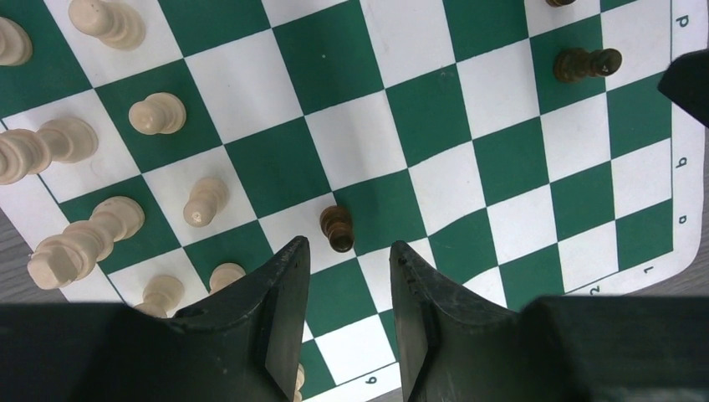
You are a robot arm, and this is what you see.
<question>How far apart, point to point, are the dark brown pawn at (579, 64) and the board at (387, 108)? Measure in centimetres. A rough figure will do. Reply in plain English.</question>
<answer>The 3D distance between the dark brown pawn at (579, 64) and the board at (387, 108) comes to 9 cm.</answer>
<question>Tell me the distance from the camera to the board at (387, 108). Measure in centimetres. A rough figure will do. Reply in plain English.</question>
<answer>The board at (387, 108) appears at a camera distance of 16 cm.</answer>
